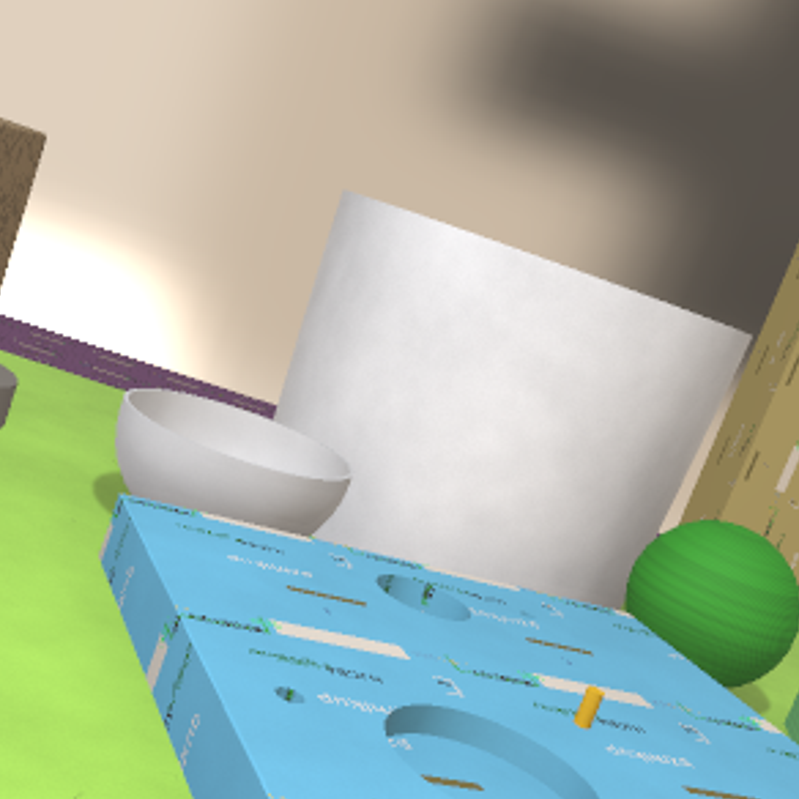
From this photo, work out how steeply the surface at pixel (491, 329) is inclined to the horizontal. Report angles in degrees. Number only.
87
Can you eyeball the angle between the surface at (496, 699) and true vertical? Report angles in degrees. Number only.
90
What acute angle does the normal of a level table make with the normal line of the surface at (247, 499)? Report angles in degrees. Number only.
79
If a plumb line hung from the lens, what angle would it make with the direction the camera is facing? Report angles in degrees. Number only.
82
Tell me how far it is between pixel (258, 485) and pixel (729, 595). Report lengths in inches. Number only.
7.2
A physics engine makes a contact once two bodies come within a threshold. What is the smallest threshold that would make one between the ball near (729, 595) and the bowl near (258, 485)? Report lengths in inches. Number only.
4.8
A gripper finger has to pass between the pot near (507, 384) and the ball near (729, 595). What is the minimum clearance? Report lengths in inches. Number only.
0.3
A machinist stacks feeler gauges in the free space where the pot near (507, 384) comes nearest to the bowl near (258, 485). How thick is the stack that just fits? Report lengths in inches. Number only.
0.6
